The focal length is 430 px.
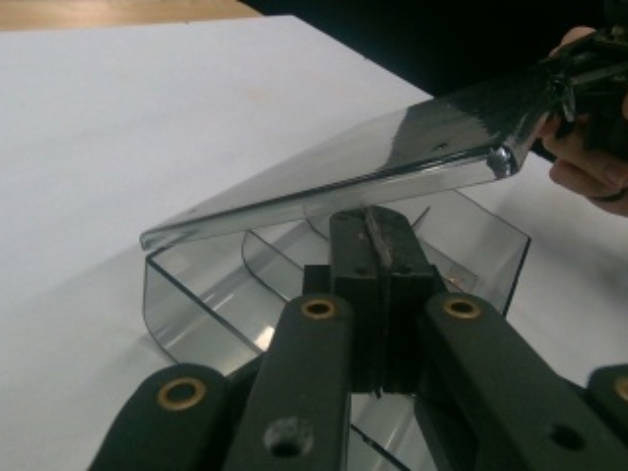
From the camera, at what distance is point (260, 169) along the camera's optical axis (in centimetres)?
29.6

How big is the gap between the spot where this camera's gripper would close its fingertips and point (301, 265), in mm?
128

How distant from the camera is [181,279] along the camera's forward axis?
20.3 centimetres

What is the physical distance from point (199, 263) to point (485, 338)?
0.171 m

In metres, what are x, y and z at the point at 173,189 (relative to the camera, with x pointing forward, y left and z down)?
(0.252, 0.082, -0.027)

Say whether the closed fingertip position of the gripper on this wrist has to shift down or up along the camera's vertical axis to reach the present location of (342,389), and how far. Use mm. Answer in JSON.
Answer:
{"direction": "down", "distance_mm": 18}

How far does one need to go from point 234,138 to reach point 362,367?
262mm

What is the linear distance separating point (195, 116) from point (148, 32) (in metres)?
0.147

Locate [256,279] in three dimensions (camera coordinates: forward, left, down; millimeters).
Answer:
(219, 30, 23)

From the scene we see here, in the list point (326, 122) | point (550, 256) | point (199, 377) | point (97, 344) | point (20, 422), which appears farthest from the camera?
point (326, 122)

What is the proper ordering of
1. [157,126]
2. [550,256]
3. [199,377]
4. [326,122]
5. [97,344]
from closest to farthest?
1. [199,377]
2. [97,344]
3. [157,126]
4. [550,256]
5. [326,122]

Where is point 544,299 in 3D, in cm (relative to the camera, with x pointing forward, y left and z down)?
(29.5, -16.1, 4.5)

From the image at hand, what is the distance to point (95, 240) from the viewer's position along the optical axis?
0.206 metres

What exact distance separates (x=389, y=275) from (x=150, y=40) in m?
0.393

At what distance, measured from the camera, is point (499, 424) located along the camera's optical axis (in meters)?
0.050

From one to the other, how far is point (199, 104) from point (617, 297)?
1.179 feet

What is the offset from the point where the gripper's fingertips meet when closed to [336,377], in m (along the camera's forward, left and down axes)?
(-0.054, 0.008, 0.017)

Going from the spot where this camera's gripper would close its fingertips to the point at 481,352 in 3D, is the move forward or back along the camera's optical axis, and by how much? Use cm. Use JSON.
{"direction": "back", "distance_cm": 5.0}

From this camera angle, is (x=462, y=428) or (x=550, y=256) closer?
(x=462, y=428)

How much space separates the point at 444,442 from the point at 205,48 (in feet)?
1.405

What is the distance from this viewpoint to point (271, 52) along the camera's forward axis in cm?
46.8

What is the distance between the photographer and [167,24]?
42.9cm

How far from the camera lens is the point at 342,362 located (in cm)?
6.1

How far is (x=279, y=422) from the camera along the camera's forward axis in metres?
0.050

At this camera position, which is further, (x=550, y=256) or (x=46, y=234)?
(x=550, y=256)

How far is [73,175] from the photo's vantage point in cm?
23.3

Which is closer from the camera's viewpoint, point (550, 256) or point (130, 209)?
point (130, 209)
